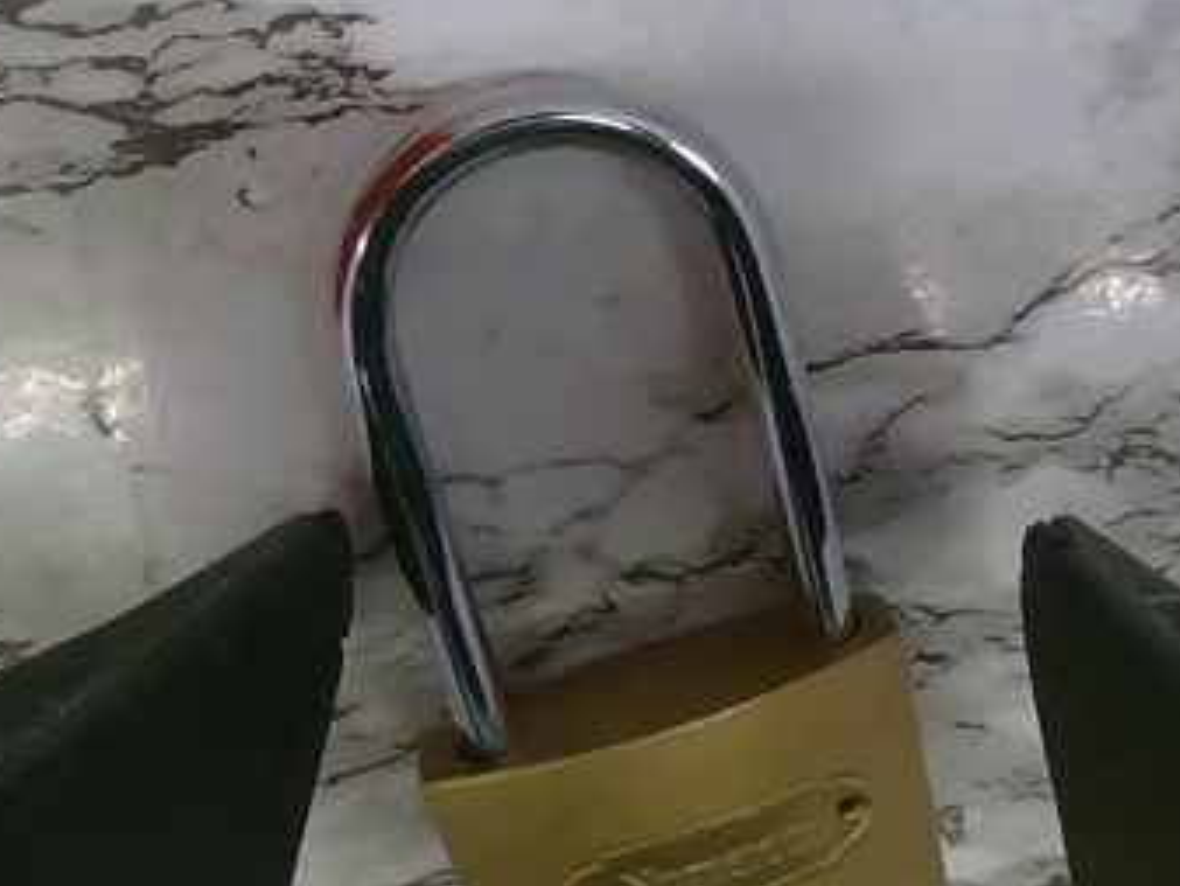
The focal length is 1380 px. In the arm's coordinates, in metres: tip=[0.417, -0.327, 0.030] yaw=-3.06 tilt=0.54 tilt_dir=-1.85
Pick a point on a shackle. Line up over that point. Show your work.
Shackle: pixel (526, 113)
Where the gripper would land: (668, 504)
Gap right in the picture ≈ -0.014 m
Gap up in the picture ≈ 0.046 m
Picture right, in the arm's axes = (cos(yaw), sin(yaw)) = (cos(-3.06), sin(-3.06)) = (-0.997, -0.082)
Picture up, in the arm's axes = (-sin(yaw), cos(yaw)) = (0.082, -0.997)
Move = gap right · picture right + gap up · picture up = -0.014 · (-0.997, -0.082) + 0.046 · (0.082, -0.997) = (0.018, -0.045) m
Goal = tip + move = (0.417, -0.327) + (0.018, -0.045) = (0.435, -0.372) m
Distance to move = √(0.018² + (-0.045)²) = 0.048 m
Lined up already (within 0.02 m)? 0.048 ≥ 0.02, so no
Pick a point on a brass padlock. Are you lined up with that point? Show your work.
Brass padlock: pixel (688, 821)
Where the gripper would land: (668, 504)
Gap right in the picture ≈ -0.002 m
Gap up in the picture ≈ -0.033 m
Picture right, in the arm's axes = (cos(yaw), sin(yaw)) = (cos(-3.06), sin(-3.06)) = (-0.997, -0.082)
Picture up, in the arm's axes = (-sin(yaw), cos(yaw)) = (0.082, -0.997)
Move = gap right · picture right + gap up · picture up = -0.002 · (-0.997, -0.082) + (-0.033) · (0.082, -0.997) = (-0.001, 0.033) m
Goal = tip + move = (0.417, -0.327) + (-0.001, 0.033) = (0.416, -0.294) m
Distance to move = √((-0.001)² + 0.033²) = 0.033 m
Lined up (within 0.02 m)? 0.033 ≥ 0.02, so no
